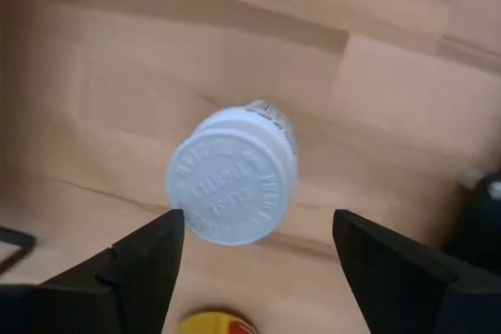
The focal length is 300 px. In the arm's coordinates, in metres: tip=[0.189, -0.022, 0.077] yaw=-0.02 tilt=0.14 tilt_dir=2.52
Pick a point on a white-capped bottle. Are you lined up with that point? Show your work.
White-capped bottle: at (233, 175)
Where the gripper would land: (262, 221)
Gap right in the image ≈ -0.010 m
Gap up in the image ≈ 0.017 m
Image right, in the arm's axes = (cos(yaw), sin(yaw)) = (cos(-0.02), sin(-0.02)) = (1.000, -0.020)
Image up, in the arm's axes = (-sin(yaw), cos(yaw)) = (0.020, 1.000)
Move = gap right × image right + gap up × image up = -0.010 × (1.000, -0.020) + 0.017 × (0.020, 1.000) = (-0.010, 0.017) m
Target = tip + move = (0.189, -0.022) + (-0.010, 0.017) = (0.179, -0.005) m
Distance to move = √((-0.010)² + 0.017²) = 0.01972 m
Lined up (within 0.02 m)? 0.01972 < 0.02, so yes
